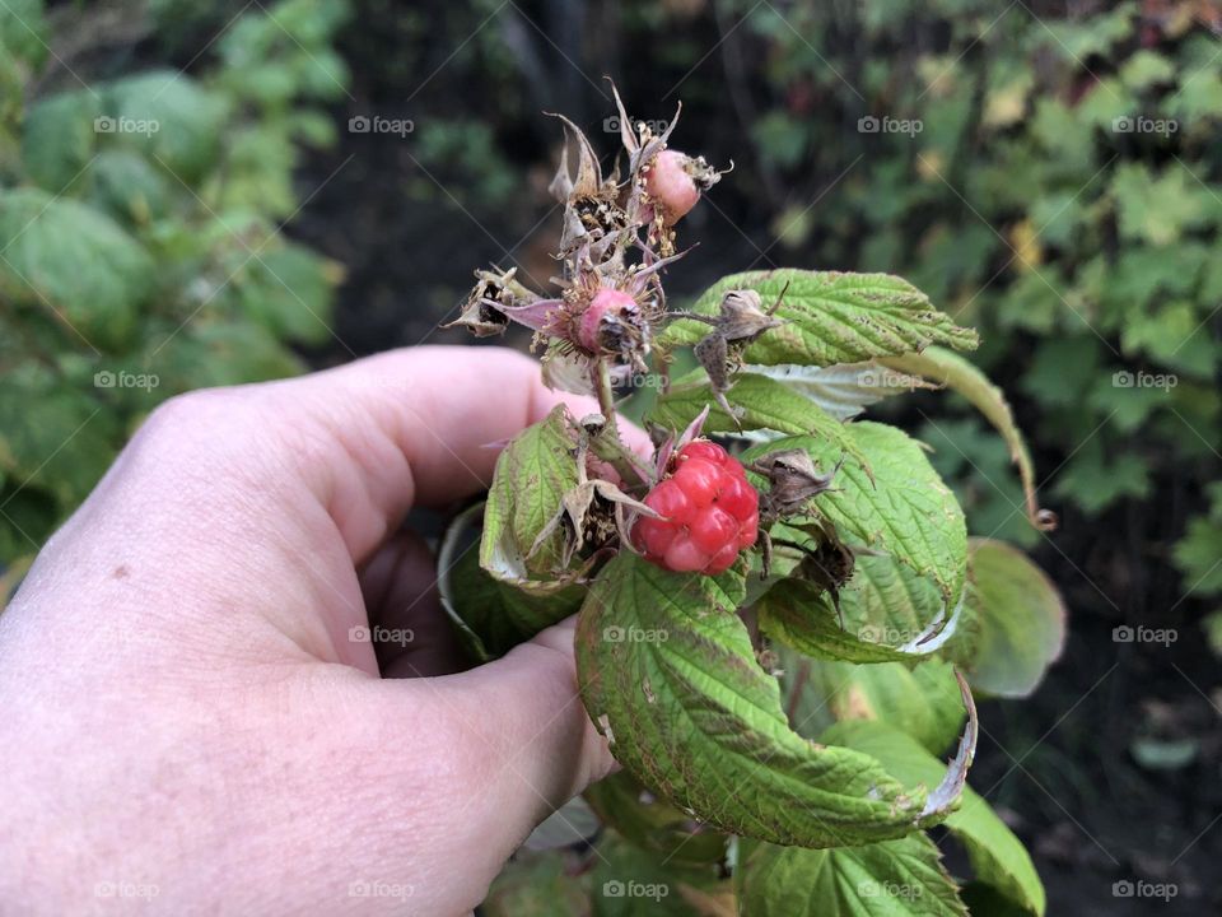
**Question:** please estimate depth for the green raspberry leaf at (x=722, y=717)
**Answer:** The green raspberry leaf at (x=722, y=717) sits about 18.3 centimetres away.

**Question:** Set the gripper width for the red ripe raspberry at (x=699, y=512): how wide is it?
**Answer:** 1.6 centimetres, roughly.

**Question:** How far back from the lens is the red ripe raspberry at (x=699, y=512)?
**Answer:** About 18.1 centimetres from the camera.

